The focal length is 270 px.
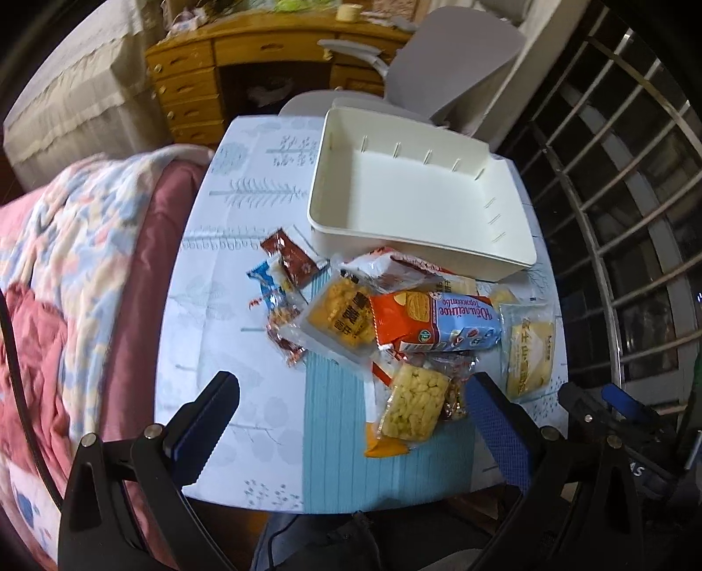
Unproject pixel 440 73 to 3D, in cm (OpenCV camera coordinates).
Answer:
(24.6, -61.1, 51.4)

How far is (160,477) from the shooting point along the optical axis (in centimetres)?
4.7

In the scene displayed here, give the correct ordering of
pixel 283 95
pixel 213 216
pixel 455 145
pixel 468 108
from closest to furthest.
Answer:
pixel 213 216, pixel 455 145, pixel 468 108, pixel 283 95

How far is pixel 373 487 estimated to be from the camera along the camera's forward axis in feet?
0.92

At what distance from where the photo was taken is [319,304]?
0.950 ft

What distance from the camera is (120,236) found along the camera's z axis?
0.41m

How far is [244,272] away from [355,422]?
0.790 ft

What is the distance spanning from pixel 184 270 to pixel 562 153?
0.88 m

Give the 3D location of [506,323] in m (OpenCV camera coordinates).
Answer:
(0.211, 0.034, 0.319)

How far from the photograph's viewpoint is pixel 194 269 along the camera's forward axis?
334 millimetres

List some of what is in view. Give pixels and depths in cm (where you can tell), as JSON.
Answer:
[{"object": "table", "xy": [272, 448], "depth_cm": 27.9}, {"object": "orange-and-blue biscuit pack", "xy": [435, 323], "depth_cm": 27.8}, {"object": "dark red sachet", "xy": [290, 259], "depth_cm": 34.5}, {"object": "white bin", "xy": [421, 198], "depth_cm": 42.6}, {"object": "small blue wrapper", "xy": [266, 275], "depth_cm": 32.2}, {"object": "flowered blanket", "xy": [57, 272]}]

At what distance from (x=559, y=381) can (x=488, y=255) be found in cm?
29.3

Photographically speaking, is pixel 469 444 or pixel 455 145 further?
pixel 455 145

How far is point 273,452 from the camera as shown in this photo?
10.93 inches

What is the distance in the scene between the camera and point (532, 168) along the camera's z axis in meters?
0.60

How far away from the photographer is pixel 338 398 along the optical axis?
1.023 feet

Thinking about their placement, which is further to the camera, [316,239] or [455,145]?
[455,145]

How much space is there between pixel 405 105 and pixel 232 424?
0.94 metres
